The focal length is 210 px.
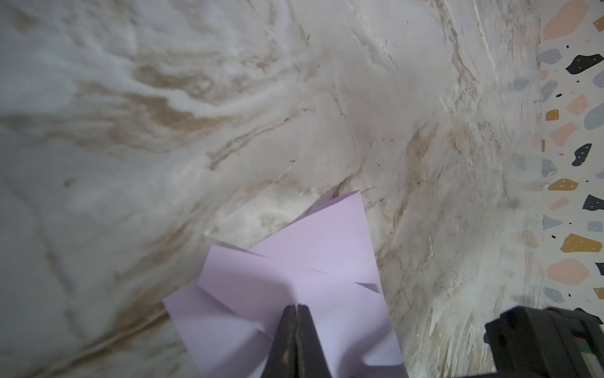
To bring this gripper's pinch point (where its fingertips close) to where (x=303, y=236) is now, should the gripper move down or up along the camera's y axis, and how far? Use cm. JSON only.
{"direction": "up", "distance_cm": 3.4}

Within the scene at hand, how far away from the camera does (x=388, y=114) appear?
14.0cm

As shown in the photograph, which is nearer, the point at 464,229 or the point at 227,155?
the point at 227,155

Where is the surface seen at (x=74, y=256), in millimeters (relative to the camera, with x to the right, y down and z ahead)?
(-62, 15, 59)

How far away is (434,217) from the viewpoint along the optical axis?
176 mm

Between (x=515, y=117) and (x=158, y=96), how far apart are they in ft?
1.482

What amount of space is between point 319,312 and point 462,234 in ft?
0.606

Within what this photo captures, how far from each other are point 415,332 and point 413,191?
0.322ft

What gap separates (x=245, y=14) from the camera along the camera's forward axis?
0.086m

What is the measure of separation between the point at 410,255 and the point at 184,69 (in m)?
0.167

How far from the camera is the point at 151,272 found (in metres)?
0.069

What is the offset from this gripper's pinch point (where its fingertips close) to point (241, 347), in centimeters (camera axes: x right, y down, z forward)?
(-2.2, 0.5, -0.9)

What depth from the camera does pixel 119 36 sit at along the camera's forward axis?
0.064 m

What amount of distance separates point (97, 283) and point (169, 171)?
3.6 cm

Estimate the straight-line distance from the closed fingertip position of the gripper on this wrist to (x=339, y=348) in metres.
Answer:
0.039

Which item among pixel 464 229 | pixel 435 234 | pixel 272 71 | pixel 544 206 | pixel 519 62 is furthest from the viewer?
pixel 544 206

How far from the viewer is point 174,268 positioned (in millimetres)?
72

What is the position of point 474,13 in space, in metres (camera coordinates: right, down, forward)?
(0.186, -0.183, 0.224)

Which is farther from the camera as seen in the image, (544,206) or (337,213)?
(544,206)

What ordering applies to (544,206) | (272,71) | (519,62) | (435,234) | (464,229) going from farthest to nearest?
(544,206) → (519,62) → (464,229) → (435,234) → (272,71)

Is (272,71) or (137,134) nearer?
(137,134)

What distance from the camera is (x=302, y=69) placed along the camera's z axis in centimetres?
10.2

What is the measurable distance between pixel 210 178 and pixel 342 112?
7.8 centimetres

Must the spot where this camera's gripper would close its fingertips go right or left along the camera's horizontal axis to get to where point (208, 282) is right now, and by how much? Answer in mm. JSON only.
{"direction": "left", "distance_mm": 32}

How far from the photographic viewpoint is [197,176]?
3.00 inches

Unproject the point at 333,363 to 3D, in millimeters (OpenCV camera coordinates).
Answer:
(19, 81, 112)

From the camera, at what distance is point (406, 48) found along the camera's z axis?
0.152 m
